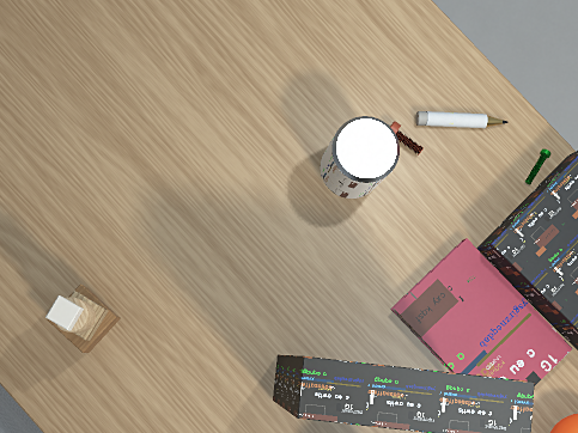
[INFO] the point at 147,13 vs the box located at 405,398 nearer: box located at 405,398
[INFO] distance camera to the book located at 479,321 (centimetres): 106
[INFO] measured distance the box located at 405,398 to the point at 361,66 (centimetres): 48
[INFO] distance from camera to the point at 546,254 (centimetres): 104
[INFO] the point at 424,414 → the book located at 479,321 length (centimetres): 31
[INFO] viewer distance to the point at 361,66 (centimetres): 111
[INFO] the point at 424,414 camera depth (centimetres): 77
